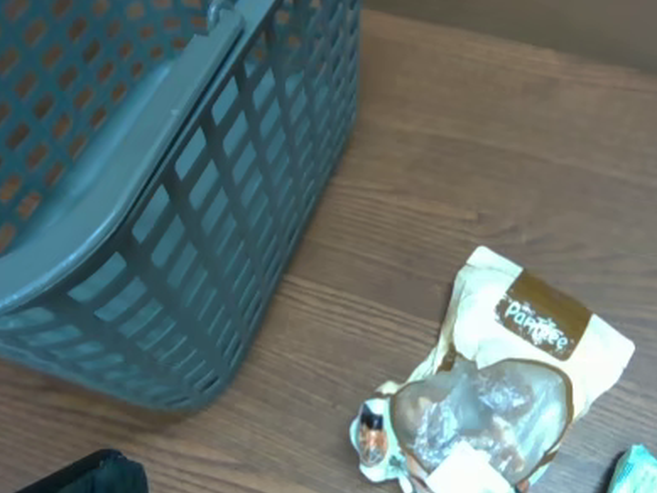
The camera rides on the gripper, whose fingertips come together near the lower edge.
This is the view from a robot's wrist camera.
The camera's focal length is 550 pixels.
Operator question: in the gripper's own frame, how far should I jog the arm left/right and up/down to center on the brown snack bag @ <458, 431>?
Right: 4.2 centimeters, down: 19.0 centimeters.
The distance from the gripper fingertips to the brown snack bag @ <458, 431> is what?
Roughly 30.5 centimeters.
